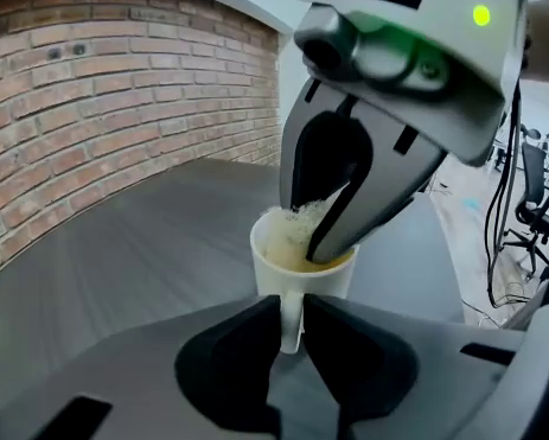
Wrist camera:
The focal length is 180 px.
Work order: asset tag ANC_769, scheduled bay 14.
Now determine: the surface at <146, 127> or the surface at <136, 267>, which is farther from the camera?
The surface at <146, 127> is deeper.

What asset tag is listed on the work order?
ANC_769

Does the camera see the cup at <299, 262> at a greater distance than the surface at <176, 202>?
no

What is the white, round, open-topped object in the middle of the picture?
It is a white cup with a handle.

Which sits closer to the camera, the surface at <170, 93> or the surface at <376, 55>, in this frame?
It's the surface at <376, 55>.

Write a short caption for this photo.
Robot grippers working at a white cup

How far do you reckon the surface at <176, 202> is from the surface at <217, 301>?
It's about 12.3 inches.

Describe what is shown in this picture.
One gripper holds a white cup by its handle over a grey table while another gripper reaches into it with something pale and bristly, with a brick wall on the left and an office chair in the background on the right.

